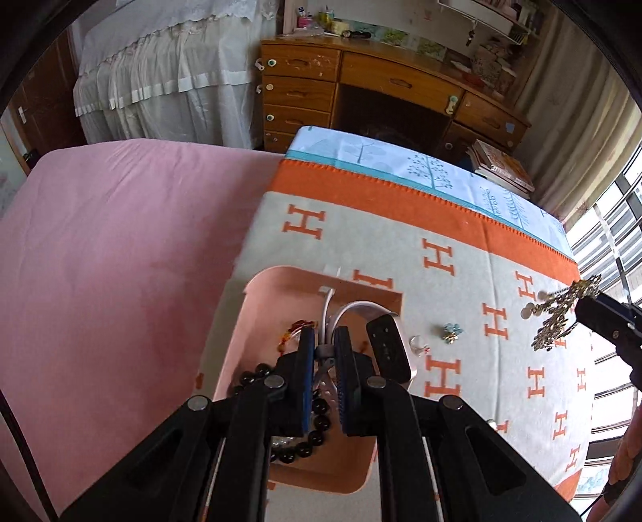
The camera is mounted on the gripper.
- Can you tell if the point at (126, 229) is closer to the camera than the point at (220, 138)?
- Yes
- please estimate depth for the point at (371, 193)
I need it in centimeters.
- 32.4 cm
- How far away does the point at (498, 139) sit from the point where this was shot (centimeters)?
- 74.1 cm
